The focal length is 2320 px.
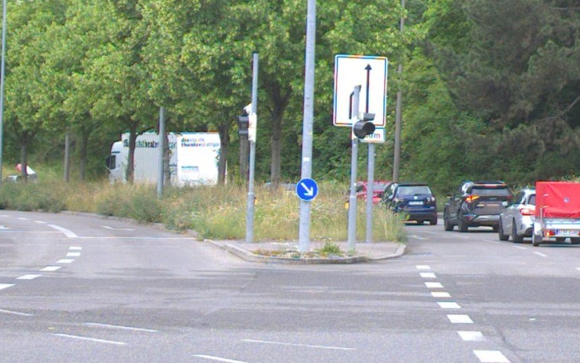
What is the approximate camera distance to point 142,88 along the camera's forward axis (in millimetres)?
79502

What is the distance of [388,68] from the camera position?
5349 cm

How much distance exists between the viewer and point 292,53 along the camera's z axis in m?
61.1

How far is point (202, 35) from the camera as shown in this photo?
6178 cm

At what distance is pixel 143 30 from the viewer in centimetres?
7878

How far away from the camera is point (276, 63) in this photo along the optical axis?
5235cm

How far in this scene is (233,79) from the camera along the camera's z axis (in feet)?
202

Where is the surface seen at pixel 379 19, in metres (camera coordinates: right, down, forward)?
(2.41, -4.35, 62.61)

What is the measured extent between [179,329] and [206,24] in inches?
1533

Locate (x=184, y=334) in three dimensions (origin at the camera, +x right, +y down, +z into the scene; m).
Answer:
(-1.02, 1.48, 22.49)

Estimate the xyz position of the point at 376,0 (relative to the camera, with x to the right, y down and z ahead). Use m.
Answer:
(2.34, -4.85, 62.65)

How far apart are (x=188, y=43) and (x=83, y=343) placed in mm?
43903

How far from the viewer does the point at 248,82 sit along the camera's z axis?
61.5 m

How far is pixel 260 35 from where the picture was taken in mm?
61827
